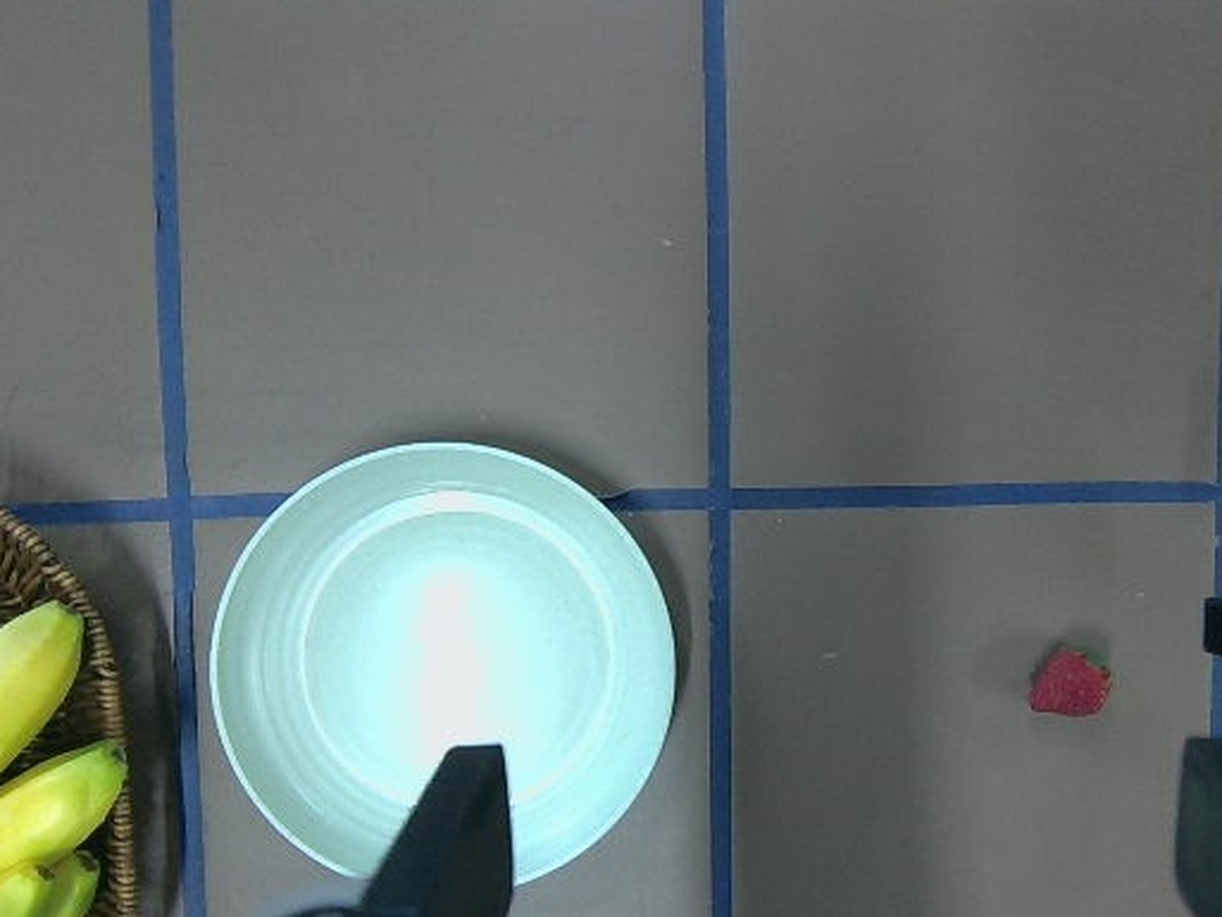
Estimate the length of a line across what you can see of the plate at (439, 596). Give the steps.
Real span: about 19.6 cm
Edges: (213, 651), (672, 671)
Apparent span = sqrt((672 - 213)^2 + (671 - 651)^2) = 459 px
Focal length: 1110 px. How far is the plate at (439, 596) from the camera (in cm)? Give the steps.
Depth = focal length * real span / apparent span = 1110 * 19.6 / 459 = 47.4 cm
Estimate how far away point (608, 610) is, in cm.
50.0
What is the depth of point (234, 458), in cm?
49.1
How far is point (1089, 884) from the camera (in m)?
0.532
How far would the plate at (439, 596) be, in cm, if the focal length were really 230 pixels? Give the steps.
Depth = focal length * real span / apparent span = 230 * 19.6 / 459 = 9.8 cm
